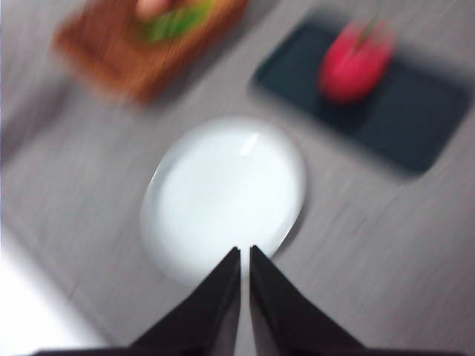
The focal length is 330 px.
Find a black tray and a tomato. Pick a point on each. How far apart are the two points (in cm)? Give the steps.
Black tray: pixel (409, 119), depth ≈ 43.1 cm
Tomato: pixel (355, 64), depth ≈ 39.7 cm
Difference across the image ≈ 9.9 cm
Depth difference = 43.1 − 39.7 = 3.4 cm
Distance = √(difference across the image² + depth difference²) = √(9.9² + 3.4²) = 10.5 cm
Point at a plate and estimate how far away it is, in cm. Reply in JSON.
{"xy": [222, 194], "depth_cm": 41.5}
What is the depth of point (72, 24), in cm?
51.0
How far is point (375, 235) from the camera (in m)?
0.370
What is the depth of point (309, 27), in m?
0.537
